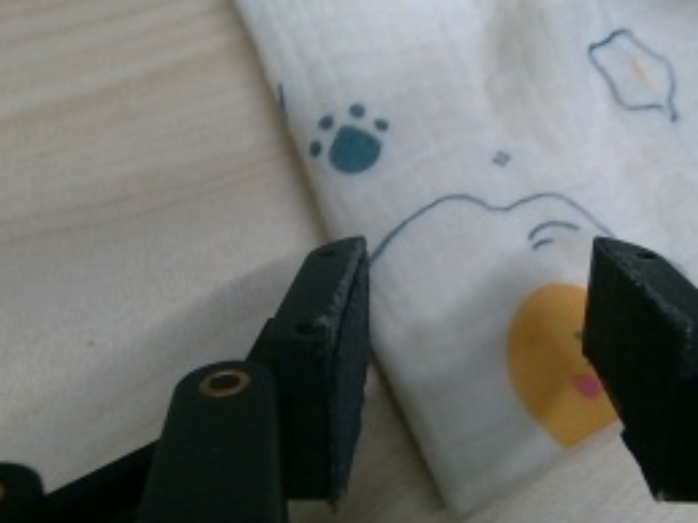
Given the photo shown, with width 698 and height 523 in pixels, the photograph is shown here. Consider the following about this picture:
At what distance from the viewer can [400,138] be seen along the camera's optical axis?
0.410 feet

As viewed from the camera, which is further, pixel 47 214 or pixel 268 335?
pixel 47 214

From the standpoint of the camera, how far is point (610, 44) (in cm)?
13.8

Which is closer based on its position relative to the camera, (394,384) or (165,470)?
(165,470)

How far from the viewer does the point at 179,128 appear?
12.9cm

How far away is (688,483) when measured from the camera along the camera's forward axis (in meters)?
0.068

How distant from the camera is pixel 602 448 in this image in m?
0.113

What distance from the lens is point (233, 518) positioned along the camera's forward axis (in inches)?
1.96

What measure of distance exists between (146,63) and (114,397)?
0.072 m

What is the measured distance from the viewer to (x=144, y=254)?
0.118 metres

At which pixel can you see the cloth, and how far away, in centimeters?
[559, 101], 12.9 centimeters

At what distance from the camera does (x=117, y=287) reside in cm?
11.6

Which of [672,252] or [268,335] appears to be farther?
[672,252]

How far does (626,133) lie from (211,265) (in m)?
0.098

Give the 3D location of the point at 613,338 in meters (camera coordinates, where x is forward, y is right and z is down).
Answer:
(0.083, 0.039, 0.012)

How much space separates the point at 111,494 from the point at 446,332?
66mm

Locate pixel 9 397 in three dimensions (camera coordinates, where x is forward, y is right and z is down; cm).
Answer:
(10.7, -5.6, 2.3)

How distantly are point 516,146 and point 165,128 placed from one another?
0.076m
